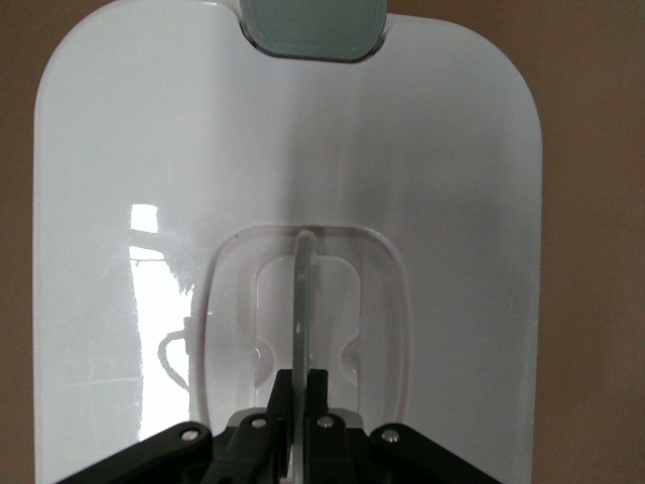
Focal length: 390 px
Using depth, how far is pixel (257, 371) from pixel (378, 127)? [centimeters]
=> approximately 13.1 cm
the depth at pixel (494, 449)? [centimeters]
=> approximately 19.8 cm
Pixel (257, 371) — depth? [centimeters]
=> approximately 18.6 cm
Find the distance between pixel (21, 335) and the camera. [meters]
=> approximately 0.307 m
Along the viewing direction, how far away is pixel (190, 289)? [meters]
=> approximately 0.184 m
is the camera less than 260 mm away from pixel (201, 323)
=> yes
